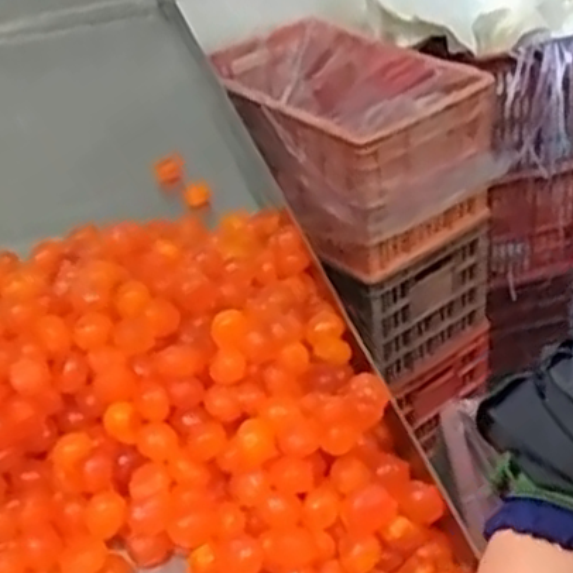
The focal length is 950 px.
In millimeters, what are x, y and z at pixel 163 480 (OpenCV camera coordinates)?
(-87, 137, 670)

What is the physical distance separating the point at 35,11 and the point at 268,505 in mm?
1064

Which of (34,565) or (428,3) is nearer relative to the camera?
(34,565)

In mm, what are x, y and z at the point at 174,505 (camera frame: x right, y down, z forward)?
(-75, 147, 632)

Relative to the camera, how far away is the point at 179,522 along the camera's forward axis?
0.629 meters

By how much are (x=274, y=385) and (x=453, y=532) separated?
0.169 meters

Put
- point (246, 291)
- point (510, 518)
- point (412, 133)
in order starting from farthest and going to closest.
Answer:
1. point (412, 133)
2. point (246, 291)
3. point (510, 518)

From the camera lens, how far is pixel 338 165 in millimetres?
1544

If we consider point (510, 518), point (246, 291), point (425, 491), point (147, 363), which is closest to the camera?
point (510, 518)

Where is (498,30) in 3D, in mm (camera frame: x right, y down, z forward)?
(352, -419, 1592)

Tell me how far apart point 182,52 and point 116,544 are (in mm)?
983

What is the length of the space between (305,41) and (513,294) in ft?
2.057

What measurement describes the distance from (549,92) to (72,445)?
1.218 metres

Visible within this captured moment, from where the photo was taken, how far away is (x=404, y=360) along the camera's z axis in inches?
65.69

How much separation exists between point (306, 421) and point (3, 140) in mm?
873

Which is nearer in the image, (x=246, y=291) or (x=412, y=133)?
(x=246, y=291)

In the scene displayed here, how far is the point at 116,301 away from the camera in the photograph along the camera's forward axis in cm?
74.3

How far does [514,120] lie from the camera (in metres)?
1.632

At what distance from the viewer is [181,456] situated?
67.5cm

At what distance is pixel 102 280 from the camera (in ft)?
2.503

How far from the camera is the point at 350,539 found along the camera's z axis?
60.9cm

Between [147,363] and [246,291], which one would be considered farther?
[246,291]

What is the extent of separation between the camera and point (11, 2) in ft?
4.846
